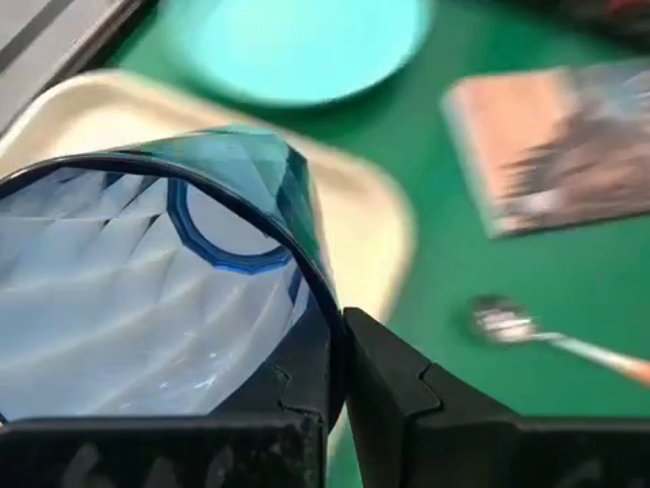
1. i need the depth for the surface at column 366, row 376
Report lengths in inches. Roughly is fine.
Around 3 inches
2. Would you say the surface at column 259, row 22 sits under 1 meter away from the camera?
Yes
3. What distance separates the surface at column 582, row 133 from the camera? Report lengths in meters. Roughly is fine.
Around 0.43 meters
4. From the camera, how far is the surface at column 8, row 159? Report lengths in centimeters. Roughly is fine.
Around 37 centimeters
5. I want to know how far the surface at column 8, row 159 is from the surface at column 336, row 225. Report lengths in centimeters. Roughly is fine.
Around 30 centimeters
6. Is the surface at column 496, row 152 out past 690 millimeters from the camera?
No
